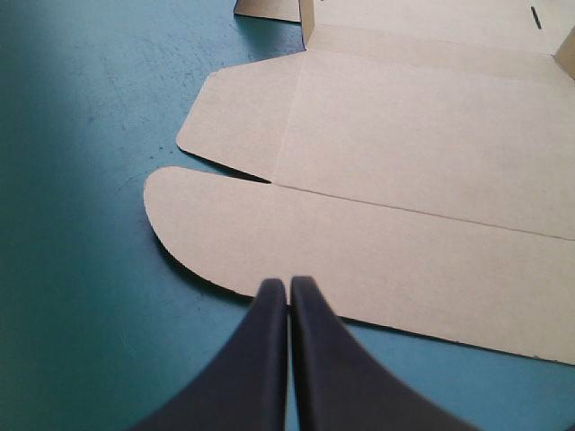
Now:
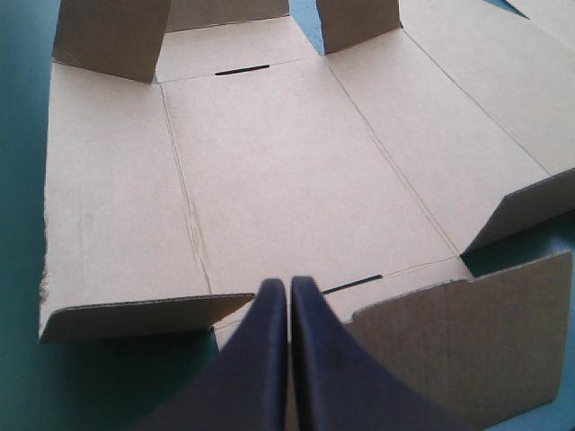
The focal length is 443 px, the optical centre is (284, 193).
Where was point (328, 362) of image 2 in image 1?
on the gripper
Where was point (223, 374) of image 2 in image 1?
on the gripper
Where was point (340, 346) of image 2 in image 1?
on the gripper
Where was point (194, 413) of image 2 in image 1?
on the gripper
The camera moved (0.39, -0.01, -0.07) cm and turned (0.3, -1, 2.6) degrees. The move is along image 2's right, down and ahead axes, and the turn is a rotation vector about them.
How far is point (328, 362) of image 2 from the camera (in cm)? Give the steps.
Same point in image 1: it moves with the camera, so can't triangulate
Depth by eye ≈ 7.7 cm
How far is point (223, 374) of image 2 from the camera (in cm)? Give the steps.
Same point in image 1: it moves with the camera, so can't triangulate
Depth by eye ≈ 7.4 cm
